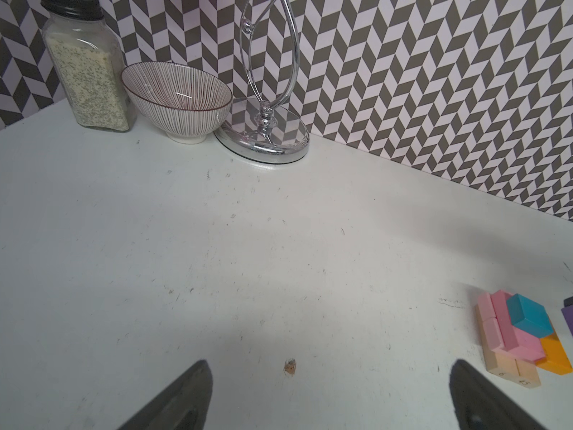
direct distance the surface at (512, 376)–the surface at (208, 156) = 17 in.
depth of the surface at (208, 156) = 14 in.
proximity winner the surface at (468, 44) vs the surface at (308, 266) = The surface at (308, 266).
